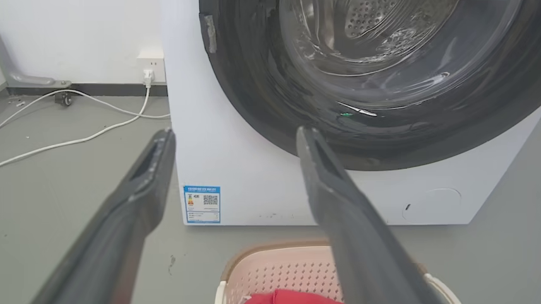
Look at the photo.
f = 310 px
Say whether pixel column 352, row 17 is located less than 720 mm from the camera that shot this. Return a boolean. true
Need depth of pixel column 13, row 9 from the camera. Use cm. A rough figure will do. approximately 87 cm
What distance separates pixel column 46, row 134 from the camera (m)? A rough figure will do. approximately 0.92 m
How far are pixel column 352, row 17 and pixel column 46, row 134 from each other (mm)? approximately 970 mm
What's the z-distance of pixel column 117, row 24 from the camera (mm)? approximately 943 mm
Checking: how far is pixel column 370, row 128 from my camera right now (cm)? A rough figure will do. approximately 48 cm
